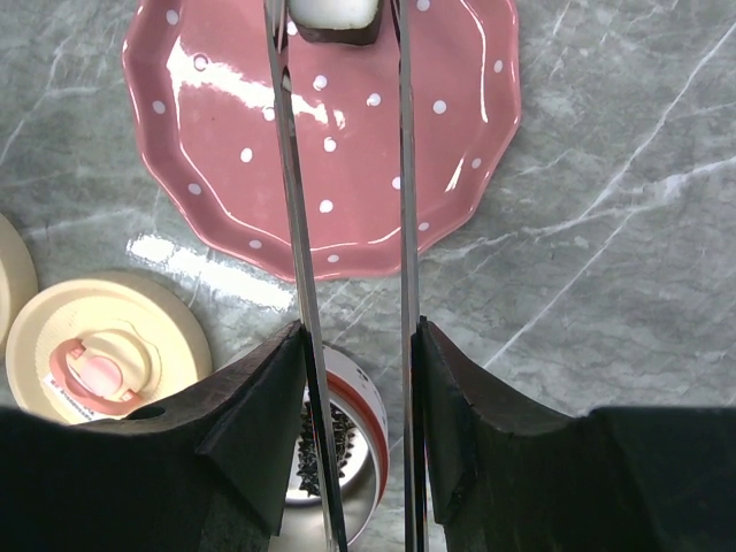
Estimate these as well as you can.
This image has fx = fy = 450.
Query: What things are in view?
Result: Plate, gripper, cream round lids, open round container, small white-topped object
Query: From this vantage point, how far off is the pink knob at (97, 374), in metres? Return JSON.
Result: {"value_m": 0.260}
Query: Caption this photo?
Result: A gripper with two long metal fingers reaches over a pink dotted plate on a grey marbled surface.
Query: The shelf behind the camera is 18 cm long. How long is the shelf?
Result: 18 cm
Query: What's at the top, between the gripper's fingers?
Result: A small white-topped object with dark sides
